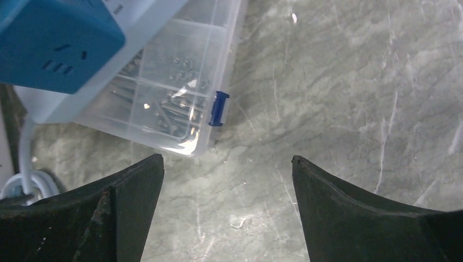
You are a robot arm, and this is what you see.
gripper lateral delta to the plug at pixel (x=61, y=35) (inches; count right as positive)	-3.4
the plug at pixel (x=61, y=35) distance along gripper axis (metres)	0.036
